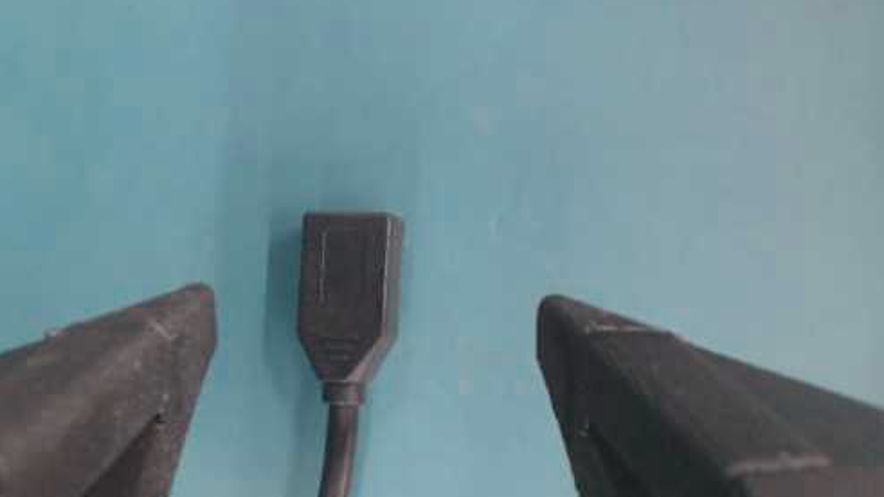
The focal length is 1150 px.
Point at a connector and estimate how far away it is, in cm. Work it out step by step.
Location: (350, 251)
Edges: (343, 402), (353, 213)
Apparent size = √((353 − 343)² + (402 − 213)²) = 189 px
Physical size ≈ 3.5 cm
Depth = focal length × physical size / apparent size = 1150 × 3.5 / 189 = 21.3 cm
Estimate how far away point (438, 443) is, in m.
0.218
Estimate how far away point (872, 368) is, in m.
0.217
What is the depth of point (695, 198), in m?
0.219
